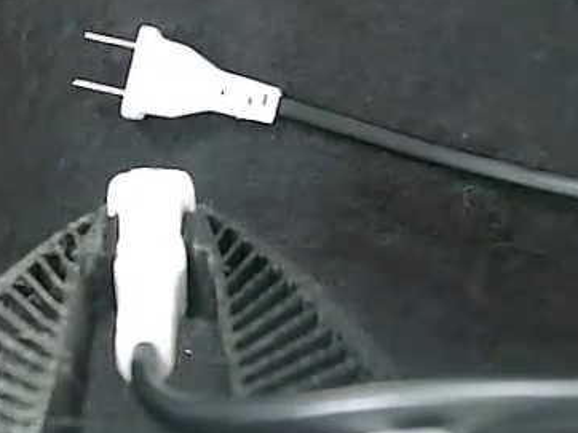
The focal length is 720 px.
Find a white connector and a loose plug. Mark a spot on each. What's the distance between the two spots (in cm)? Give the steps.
White connector: at (147, 282), depth ≈ 11.6 cm
Loose plug: at (192, 93), depth ≈ 18.3 cm
Offset in the image plane ≈ 3.5 cm
Depth offset = 18.3 - 11.6 = 6.7 cm
Distance = sqrt(offset in the image plane^2 + depth offset^2) = sqrt(3.5^2 + 6.7^2) = 7.6 cm
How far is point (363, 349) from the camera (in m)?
0.095
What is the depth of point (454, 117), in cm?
18.0
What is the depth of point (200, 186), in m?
0.188
